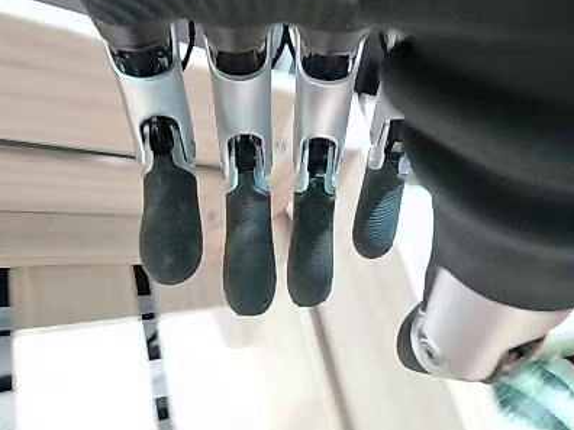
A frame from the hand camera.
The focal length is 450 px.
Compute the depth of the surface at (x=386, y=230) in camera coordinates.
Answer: 14.6cm
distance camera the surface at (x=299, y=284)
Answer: 14.5cm
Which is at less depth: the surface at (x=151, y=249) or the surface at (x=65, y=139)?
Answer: the surface at (x=151, y=249)
